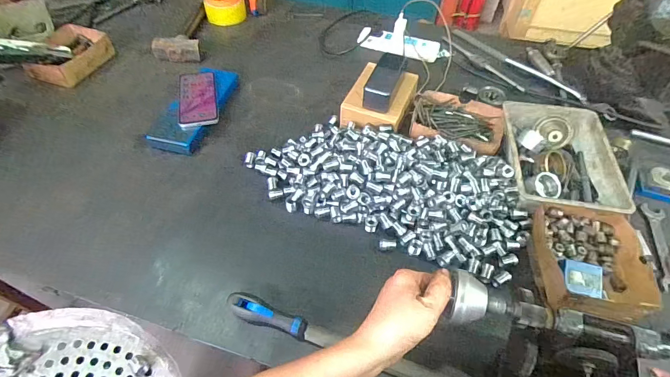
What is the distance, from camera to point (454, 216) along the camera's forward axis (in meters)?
0.59

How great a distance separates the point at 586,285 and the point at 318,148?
46.6 centimetres

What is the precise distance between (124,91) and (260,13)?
0.47 metres

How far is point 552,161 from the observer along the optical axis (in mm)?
660

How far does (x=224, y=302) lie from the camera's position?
0.52 metres

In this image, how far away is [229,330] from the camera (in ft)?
1.61

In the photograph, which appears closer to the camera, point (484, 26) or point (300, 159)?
point (300, 159)

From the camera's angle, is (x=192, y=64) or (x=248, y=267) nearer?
(x=248, y=267)

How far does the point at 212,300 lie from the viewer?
1.717 ft

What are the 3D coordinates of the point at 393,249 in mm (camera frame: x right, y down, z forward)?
(91, 96, 567)

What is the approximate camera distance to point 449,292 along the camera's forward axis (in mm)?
346

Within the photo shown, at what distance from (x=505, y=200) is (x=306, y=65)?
0.57 metres

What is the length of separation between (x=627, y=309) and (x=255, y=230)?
557mm

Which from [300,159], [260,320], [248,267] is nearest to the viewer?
[260,320]

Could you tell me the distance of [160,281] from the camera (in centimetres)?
52.8

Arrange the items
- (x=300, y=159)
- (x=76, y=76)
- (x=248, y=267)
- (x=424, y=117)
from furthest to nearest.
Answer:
1. (x=76, y=76)
2. (x=424, y=117)
3. (x=300, y=159)
4. (x=248, y=267)

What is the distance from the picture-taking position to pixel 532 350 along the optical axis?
0.37 metres

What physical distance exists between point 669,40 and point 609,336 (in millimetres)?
737

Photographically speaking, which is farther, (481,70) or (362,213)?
(481,70)

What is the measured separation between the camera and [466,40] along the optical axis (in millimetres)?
1000

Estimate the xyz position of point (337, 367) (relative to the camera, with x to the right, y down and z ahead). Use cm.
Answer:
(0.2, 16.0, 32.1)

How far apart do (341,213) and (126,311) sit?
355 millimetres

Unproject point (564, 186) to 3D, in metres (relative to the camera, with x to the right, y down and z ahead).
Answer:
(0.411, -0.004, 0.648)
